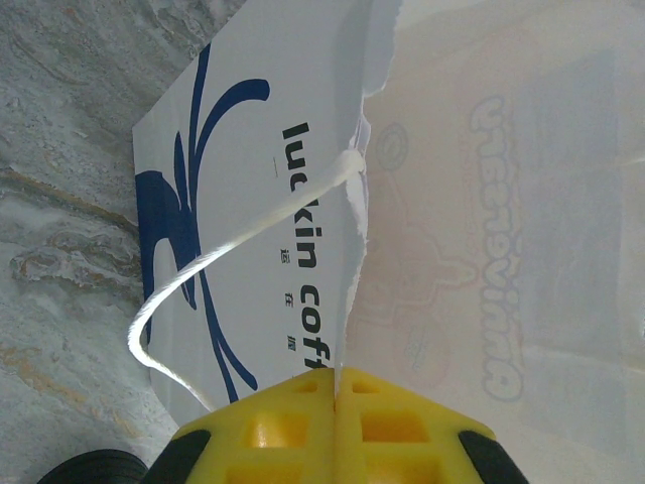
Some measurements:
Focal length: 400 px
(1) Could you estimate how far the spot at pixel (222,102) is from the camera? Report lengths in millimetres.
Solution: 146 mm.
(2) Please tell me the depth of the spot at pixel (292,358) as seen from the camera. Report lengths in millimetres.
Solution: 113 mm.
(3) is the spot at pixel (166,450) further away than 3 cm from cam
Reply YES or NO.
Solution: YES.
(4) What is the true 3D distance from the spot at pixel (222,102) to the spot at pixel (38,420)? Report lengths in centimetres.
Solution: 27.4 cm.
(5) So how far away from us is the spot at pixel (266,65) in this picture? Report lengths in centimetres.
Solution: 11.5 cm.
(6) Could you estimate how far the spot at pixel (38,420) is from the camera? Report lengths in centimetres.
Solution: 27.5 cm.
